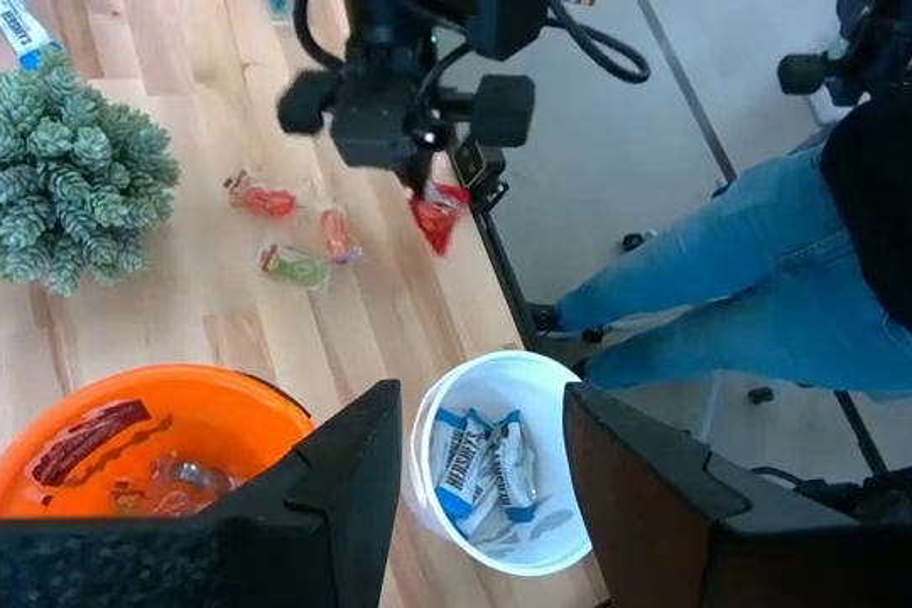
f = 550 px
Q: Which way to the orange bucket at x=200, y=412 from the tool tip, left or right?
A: Left
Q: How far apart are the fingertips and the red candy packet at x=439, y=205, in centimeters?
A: 42.3 centimeters
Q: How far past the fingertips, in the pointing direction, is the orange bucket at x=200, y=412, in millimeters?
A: 196 millimeters
